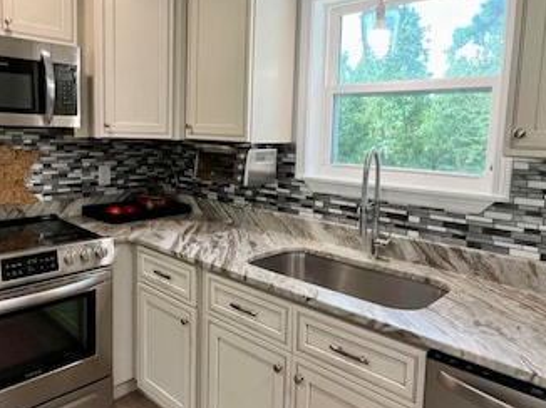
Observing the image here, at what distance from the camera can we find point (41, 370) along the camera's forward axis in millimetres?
1877

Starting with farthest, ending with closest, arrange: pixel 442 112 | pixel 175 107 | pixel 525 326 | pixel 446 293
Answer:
1. pixel 175 107
2. pixel 442 112
3. pixel 446 293
4. pixel 525 326

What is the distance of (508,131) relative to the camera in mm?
1345

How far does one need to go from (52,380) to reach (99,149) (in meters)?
1.32

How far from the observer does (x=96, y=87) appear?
86.4 inches

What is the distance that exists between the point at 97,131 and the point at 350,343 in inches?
64.0

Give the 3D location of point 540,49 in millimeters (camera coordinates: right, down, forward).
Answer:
(730, -433, 1274)

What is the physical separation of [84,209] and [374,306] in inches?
73.5

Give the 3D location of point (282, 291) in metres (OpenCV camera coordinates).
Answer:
(0.02, 0.29, 1.55)

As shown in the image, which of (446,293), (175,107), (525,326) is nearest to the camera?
(525,326)

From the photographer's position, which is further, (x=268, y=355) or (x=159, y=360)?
(x=159, y=360)

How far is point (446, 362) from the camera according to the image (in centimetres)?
124

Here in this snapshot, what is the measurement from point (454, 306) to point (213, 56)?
1535mm

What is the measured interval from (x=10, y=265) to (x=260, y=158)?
120cm

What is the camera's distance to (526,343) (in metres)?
1.22

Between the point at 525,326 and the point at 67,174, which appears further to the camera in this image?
the point at 67,174

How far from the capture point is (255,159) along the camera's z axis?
2199 mm

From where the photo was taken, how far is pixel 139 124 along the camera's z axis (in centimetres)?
231

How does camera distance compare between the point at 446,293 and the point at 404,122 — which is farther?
the point at 404,122

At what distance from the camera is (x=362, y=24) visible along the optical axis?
2.12 metres

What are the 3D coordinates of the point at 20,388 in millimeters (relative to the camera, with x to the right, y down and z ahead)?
(-1045, 757, 1812)

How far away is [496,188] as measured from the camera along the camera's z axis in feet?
5.59

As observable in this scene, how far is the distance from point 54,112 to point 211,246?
0.99 metres
